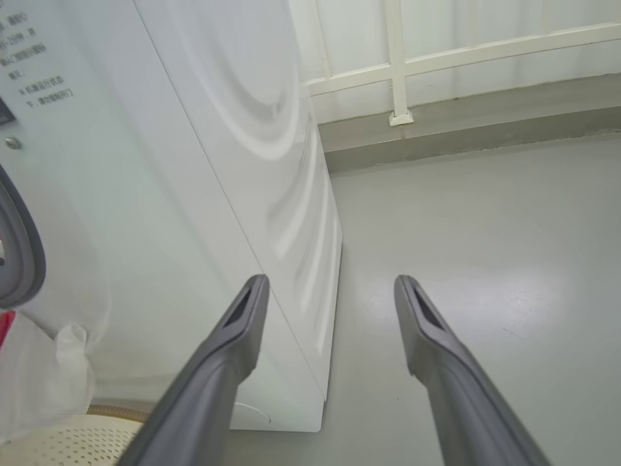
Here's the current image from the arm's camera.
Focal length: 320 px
[INFO] lens-to-spot at (147, 44) distance: 6.8 in.
[INFO] the spot at (229, 327) to the spot at (90, 439) dist: 20.5 in.
[INFO] depth reading for the spot at (90, 439): 17.1 in.
[INFO] lens-to-spot at (82, 148) distance: 6.6 in.
[INFO] the spot at (460, 143) range from camera: 34.0 in.
[INFO] range the spot at (147, 44) to the spot at (82, 148): 2.6 in.
